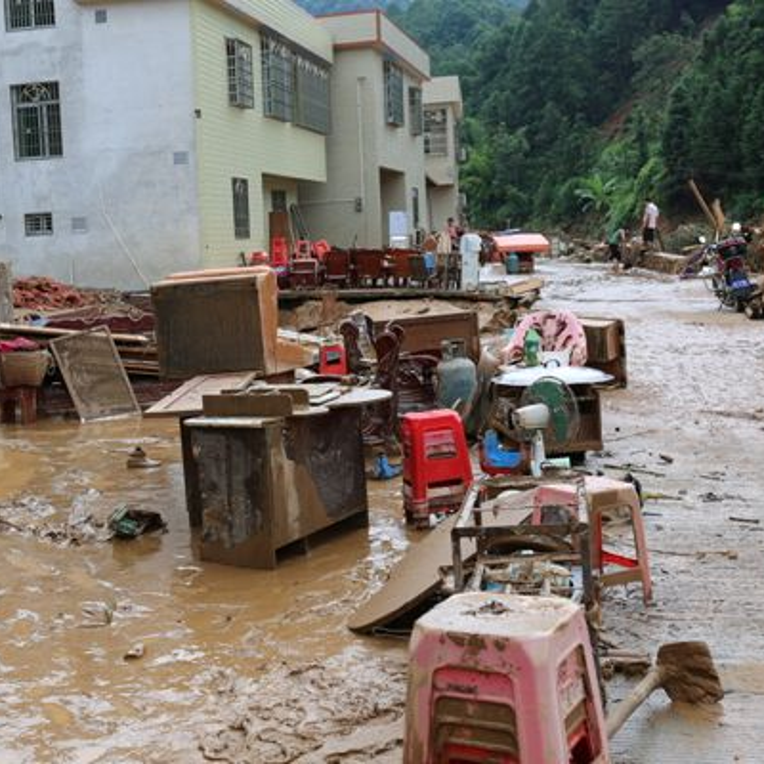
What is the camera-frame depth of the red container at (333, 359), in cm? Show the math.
Opposite edges: (333, 342), (333, 375)
Real size across the view ≈ 34.5 cm
Size in the image = 375 − 342 = 33 px
Focal length ≈ 1140 px
Distance from the camera = focal length × real size / size in the image = 1140 × 34.5 / 33 = 1191.8 cm
